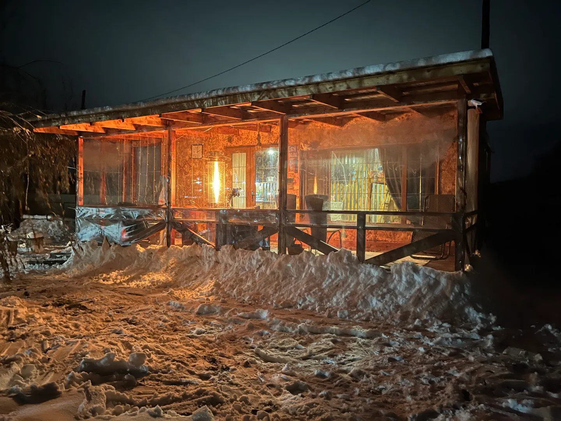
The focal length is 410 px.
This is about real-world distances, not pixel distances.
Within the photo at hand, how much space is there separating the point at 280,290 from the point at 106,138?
763 cm

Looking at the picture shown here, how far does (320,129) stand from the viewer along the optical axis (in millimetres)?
11359

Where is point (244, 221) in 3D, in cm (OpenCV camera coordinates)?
(-78, 23, 884)

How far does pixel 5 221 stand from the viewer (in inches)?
173

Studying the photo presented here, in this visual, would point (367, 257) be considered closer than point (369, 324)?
No

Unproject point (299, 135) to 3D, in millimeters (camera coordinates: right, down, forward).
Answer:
(521, -2123, 11672)

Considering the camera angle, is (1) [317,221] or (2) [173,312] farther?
(1) [317,221]

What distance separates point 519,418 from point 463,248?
3798mm

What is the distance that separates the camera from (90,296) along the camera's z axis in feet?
24.5

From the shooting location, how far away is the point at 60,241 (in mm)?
13469

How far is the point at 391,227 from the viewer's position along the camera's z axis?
7.40 meters

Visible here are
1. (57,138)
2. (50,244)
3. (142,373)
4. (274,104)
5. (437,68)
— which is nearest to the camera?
(142,373)

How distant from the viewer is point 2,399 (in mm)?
3438

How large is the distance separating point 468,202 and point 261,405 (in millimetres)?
6321

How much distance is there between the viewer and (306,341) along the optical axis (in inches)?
206

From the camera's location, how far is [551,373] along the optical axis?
4234mm

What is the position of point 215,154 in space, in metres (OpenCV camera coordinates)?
(-1.99, -1.72, 12.70)

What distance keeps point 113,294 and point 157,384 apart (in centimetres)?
423

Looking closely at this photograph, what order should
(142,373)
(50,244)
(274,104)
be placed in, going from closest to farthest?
(142,373) → (274,104) → (50,244)

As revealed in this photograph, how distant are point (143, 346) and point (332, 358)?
86.3 inches

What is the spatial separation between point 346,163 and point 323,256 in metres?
4.49

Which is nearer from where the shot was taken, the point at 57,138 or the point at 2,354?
the point at 2,354

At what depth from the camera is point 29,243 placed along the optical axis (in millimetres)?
4973
